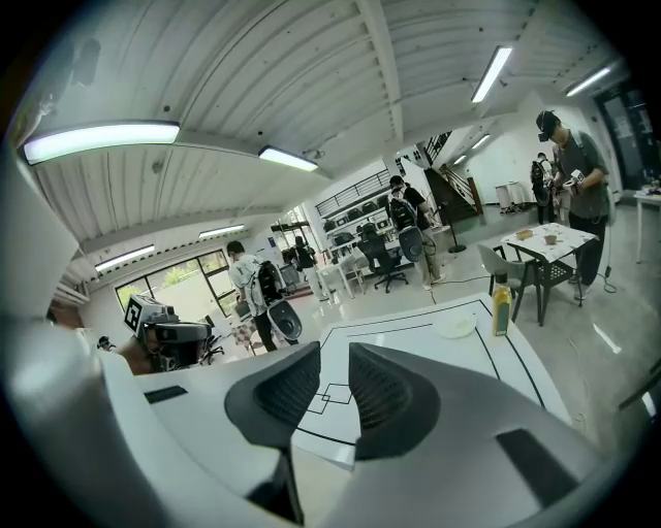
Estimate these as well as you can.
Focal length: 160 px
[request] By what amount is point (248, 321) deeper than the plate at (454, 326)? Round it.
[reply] 1.4 metres.
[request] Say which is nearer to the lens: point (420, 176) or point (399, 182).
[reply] Point (399, 182).
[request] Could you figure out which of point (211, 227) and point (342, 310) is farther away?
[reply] Point (211, 227).
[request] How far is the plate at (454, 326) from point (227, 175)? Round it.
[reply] 3.2 metres.
